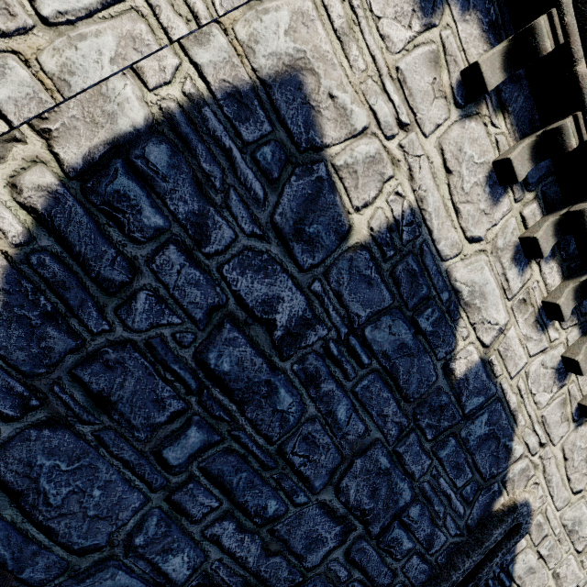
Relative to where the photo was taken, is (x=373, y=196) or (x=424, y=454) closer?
(x=373, y=196)

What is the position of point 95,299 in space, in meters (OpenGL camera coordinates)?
(-1.60, -0.05, -2.37)

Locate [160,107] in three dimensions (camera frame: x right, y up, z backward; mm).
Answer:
(-1035, 1451, -2293)

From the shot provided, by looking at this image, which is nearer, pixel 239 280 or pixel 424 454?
pixel 239 280

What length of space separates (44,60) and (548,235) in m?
5.14

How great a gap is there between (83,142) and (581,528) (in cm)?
893

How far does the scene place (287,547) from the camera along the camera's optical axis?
10.9ft

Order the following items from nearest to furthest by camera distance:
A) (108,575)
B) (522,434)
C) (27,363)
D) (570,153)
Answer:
(27,363), (108,575), (570,153), (522,434)

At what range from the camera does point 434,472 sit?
384 cm

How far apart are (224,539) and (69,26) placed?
4617mm

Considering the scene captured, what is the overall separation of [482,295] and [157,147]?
12.5 ft

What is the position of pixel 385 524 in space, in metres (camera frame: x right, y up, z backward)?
(1.17, -2.93, -3.72)

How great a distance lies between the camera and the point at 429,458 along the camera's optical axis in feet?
12.4

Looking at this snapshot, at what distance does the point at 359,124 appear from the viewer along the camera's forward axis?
2.79m

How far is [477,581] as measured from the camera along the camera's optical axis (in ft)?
14.0

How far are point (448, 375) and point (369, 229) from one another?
2130 mm

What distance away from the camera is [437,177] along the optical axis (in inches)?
123

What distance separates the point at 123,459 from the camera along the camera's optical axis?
263 centimetres

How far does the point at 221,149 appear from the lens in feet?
8.10

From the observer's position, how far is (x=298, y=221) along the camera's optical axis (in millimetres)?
2764

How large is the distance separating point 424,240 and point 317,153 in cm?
149

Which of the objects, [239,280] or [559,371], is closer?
[239,280]

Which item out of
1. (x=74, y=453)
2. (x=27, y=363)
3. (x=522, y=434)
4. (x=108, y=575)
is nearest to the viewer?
(x=27, y=363)
